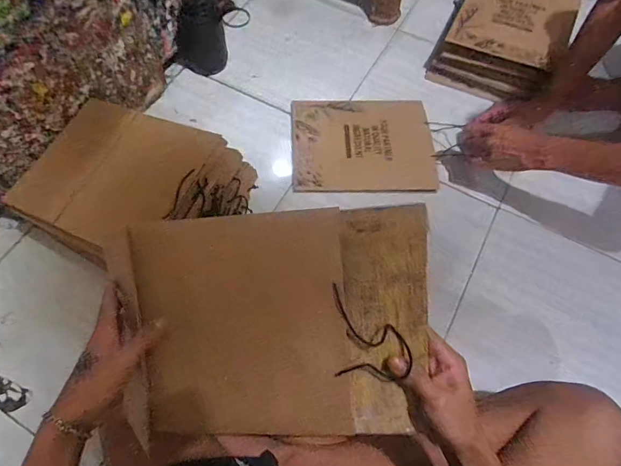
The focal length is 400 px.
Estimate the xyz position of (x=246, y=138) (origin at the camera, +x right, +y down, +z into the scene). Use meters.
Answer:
(-0.155, -0.224, 0.949)

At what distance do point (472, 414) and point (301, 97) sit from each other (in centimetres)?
81.8

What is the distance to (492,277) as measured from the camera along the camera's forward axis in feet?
2.62

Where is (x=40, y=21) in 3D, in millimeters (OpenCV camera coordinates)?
(-415, -323, 593)

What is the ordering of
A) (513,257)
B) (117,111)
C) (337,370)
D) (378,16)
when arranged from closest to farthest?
(337,370) < (117,111) < (513,257) < (378,16)

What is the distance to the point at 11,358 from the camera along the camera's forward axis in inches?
25.69

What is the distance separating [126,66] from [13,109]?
253 mm

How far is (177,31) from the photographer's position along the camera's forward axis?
3.056 feet

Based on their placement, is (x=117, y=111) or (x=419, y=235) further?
(x=117, y=111)

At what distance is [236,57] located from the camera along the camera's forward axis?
3.379 feet

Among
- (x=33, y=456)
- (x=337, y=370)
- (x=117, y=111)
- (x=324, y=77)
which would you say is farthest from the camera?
(x=324, y=77)

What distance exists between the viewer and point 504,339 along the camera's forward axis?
0.74m

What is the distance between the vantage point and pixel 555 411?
1.601 feet

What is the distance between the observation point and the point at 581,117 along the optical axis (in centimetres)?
104.8

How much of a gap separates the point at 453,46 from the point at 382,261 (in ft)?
2.59

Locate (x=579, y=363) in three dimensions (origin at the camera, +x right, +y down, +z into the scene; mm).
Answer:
(474, 234, 731)

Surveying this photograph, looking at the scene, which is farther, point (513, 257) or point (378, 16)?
point (378, 16)

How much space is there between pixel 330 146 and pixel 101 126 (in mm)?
467

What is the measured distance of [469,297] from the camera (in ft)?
2.53

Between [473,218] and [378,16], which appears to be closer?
[473,218]

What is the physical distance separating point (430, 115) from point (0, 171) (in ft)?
2.97

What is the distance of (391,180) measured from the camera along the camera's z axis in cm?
87.1

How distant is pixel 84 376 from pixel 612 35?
121.8 centimetres
